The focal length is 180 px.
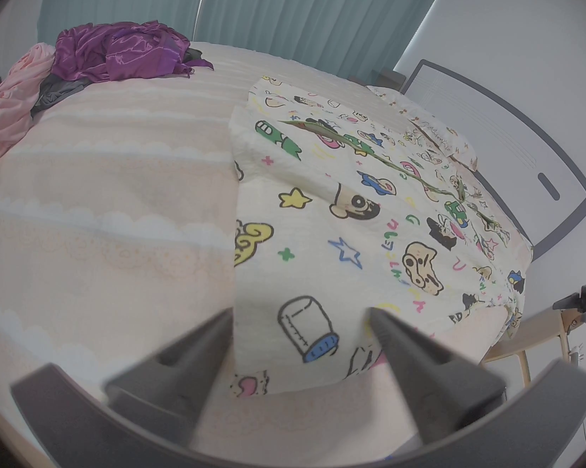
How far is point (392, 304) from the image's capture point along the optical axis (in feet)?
0.40

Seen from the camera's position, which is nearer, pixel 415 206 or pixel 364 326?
pixel 364 326

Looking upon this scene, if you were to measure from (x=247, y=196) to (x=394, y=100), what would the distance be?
1131mm

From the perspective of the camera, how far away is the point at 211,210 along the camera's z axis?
11.0cm

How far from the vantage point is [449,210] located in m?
0.22

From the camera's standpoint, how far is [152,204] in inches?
3.88

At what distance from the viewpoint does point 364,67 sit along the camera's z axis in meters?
1.18

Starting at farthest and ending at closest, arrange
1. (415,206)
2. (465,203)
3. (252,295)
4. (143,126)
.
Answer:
(465,203) > (415,206) > (143,126) > (252,295)

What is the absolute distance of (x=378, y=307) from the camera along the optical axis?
0.12 m

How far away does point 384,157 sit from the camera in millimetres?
247

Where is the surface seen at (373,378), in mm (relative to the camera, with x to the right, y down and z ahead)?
(43, 81, 81)

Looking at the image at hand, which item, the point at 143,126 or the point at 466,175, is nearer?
the point at 143,126

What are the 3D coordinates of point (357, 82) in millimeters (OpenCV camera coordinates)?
(546, -1313, 1220)

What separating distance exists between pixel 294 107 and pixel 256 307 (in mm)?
292

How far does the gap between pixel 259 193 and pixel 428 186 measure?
27.0cm

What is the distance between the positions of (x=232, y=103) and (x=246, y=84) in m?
0.13

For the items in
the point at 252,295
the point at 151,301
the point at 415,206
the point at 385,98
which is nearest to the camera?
the point at 151,301

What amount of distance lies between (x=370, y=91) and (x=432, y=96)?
0.48m

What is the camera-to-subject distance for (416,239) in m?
0.17

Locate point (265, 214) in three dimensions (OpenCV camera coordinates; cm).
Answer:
(-2.0, -1.4, 13.2)

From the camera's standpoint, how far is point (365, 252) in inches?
5.65

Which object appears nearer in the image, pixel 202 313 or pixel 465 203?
pixel 202 313

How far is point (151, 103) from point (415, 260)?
35.4cm
